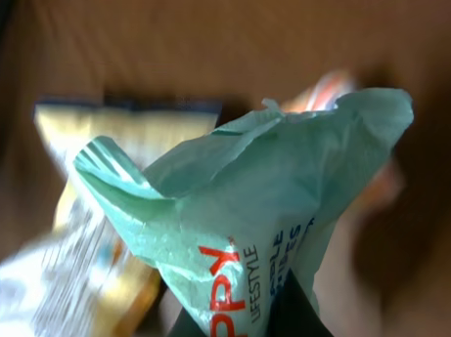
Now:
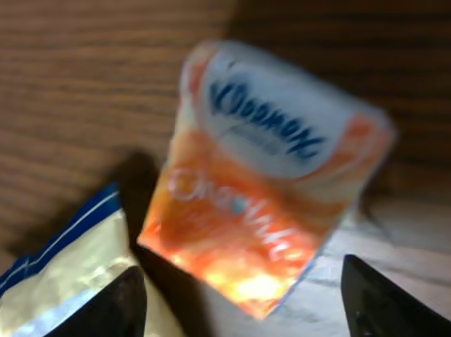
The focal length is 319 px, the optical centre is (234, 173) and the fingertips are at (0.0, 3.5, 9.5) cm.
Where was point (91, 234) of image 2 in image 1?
[190, 117]
